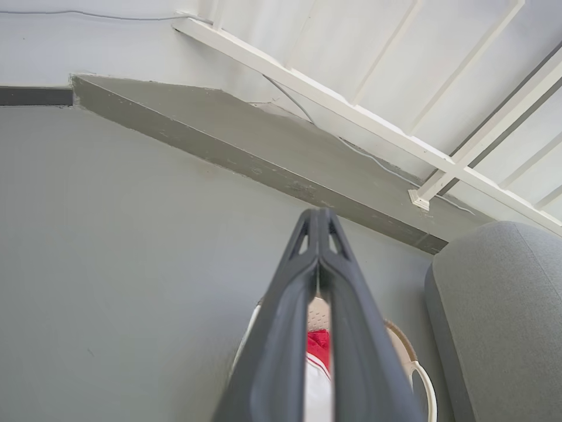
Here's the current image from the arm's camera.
<question>Report the depth value at the surface at (x=141, y=364). Reply in plain English.</question>
<answer>The surface at (x=141, y=364) lies at roughly 43.2 cm from the camera.</answer>
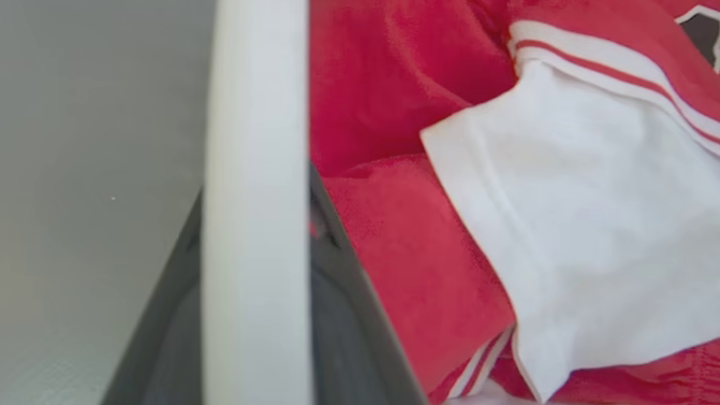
<question>Report the depth value at the surface at (x=597, y=203). Reply in plain English.</question>
<answer>The surface at (x=597, y=203) lies at roughly 18.2 cm from the camera.</answer>
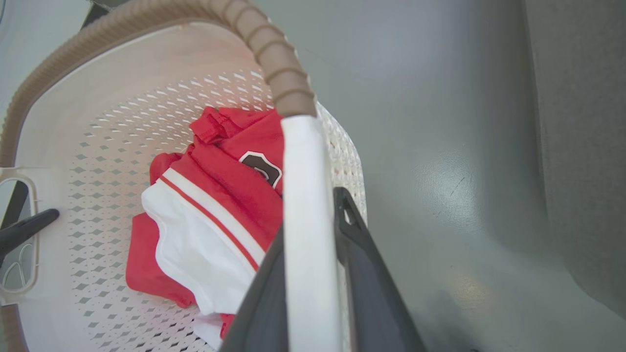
<question>Report the depth value at the surface at (x=480, y=146). Reply in plain English.</question>
<answer>The surface at (x=480, y=146) lies at roughly 33.4 cm from the camera.</answer>
